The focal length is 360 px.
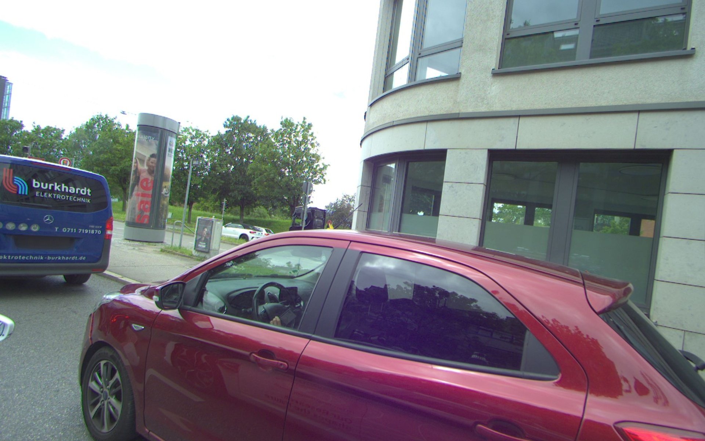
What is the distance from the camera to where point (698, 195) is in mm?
4135

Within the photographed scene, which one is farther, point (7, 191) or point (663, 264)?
point (7, 191)

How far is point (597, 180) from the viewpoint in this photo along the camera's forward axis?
7.18 m

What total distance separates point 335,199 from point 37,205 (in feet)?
118

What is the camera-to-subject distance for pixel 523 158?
17.3 feet

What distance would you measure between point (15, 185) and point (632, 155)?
311 inches

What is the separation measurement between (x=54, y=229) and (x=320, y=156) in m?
29.0

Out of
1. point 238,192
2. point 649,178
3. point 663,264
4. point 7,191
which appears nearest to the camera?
point 663,264

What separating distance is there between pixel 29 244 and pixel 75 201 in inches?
30.7

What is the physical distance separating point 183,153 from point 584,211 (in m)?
41.6

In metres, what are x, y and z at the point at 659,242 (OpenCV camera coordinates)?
(3.73, 0.14, 4.43)

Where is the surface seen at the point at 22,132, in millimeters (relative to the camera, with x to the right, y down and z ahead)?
(-45834, -12964, 50039)

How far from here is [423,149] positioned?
592 cm

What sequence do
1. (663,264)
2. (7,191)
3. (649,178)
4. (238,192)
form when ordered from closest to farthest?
(663,264) < (7,191) < (649,178) < (238,192)

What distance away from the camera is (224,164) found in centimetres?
3879

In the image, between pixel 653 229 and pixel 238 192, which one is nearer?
pixel 653 229

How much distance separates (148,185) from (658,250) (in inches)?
602

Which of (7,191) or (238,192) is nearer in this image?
(7,191)

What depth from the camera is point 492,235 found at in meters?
5.44

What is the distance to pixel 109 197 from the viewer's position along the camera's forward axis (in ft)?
19.0

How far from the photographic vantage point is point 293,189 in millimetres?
33600

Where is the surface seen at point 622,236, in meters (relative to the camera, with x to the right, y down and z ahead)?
(3.43, 0.07, 4.64)

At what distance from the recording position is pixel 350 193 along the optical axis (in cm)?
4269
